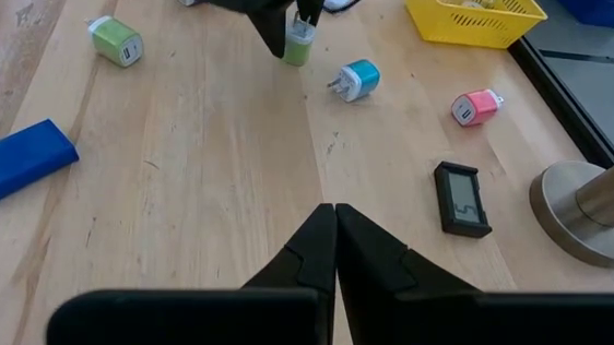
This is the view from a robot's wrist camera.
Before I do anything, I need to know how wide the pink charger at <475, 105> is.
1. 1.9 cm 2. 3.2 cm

2

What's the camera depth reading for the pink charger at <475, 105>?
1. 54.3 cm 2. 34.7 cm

2

